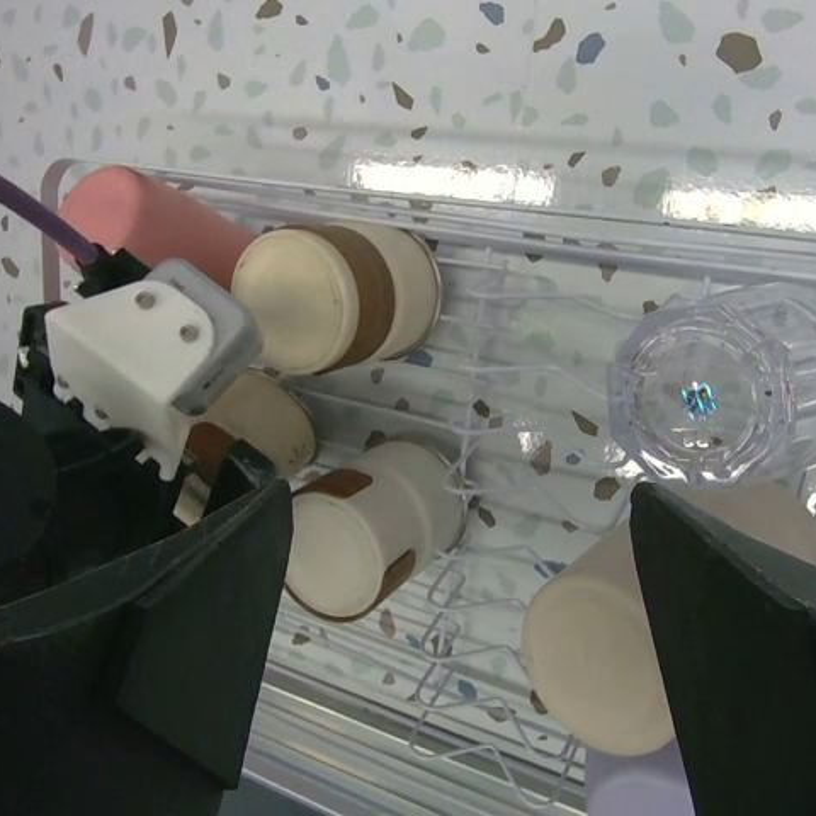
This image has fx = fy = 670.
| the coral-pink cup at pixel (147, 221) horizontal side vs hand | left |
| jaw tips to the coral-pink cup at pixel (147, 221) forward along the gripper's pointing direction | 0.182 metres |
